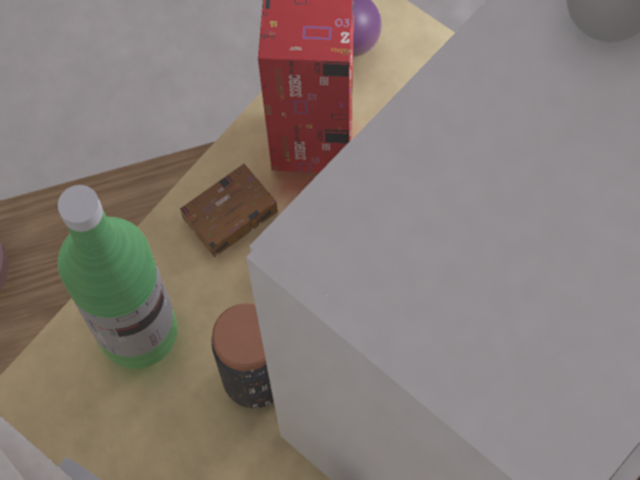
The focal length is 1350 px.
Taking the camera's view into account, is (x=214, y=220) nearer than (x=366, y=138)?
No

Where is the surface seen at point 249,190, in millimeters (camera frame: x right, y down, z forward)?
(-68, -47, 1289)

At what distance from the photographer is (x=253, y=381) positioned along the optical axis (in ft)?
3.77

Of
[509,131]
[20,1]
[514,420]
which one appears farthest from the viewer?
[20,1]

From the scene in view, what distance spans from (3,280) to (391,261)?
1.944 feet

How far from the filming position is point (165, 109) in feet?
7.42

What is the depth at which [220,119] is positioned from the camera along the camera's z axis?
2.25 meters

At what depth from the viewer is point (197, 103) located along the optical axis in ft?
7.43

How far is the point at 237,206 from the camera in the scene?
4.210 ft

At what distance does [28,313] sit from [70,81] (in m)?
1.07

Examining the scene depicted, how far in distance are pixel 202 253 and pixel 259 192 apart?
8.1 centimetres

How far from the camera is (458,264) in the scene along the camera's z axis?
0.80 m

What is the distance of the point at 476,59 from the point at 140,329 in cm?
44.2

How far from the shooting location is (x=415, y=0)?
2.33 m

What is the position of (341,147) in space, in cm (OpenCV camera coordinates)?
(2.0, -8.7, 126.6)

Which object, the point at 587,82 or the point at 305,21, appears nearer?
the point at 587,82

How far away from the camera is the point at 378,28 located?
4.367ft

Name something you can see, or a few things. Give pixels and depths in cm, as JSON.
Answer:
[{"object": "box", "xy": [229, 210], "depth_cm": 128.2}, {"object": "jar", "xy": [242, 356], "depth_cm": 111.6}]
